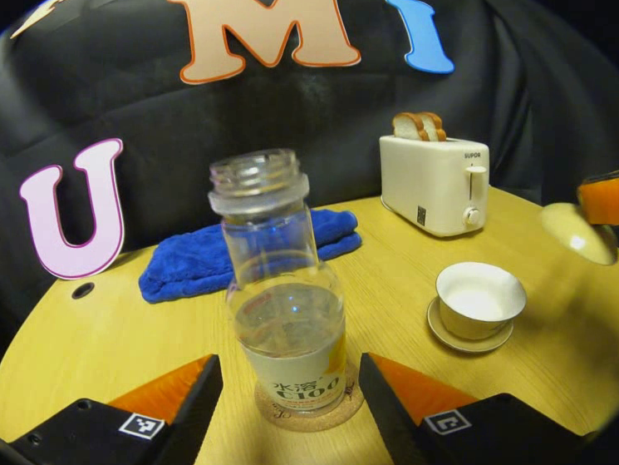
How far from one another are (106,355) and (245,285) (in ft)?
0.83

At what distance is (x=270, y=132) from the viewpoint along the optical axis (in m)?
0.45

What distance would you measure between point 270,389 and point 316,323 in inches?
2.54

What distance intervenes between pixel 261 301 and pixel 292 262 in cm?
2.1

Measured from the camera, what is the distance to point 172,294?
0.971ft

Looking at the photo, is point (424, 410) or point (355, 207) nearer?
point (424, 410)

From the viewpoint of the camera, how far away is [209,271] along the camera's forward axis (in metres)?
0.32

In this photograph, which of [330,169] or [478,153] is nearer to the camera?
[478,153]

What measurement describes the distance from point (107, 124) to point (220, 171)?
18.56 inches

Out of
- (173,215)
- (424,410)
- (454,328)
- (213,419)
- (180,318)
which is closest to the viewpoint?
(424,410)

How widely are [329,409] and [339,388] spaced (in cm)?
2.7

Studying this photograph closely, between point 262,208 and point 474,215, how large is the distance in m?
0.37

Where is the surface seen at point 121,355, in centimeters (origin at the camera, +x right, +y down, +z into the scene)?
(-19.8, 14.7, 20.2)

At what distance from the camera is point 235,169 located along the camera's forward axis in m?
0.08

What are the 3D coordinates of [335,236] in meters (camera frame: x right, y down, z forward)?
(0.035, 0.006, 0.355)

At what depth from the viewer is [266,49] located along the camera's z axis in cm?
36.3

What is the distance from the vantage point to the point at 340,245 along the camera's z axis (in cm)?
36.0

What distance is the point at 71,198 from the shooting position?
371 millimetres

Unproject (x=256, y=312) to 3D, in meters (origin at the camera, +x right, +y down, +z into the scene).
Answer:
(-0.021, 0.035, 0.098)

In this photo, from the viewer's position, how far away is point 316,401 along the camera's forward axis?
4.93 inches

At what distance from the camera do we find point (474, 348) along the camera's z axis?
172mm

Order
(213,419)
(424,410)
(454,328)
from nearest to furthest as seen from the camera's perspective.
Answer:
1. (424,410)
2. (213,419)
3. (454,328)

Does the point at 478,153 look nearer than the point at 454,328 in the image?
No
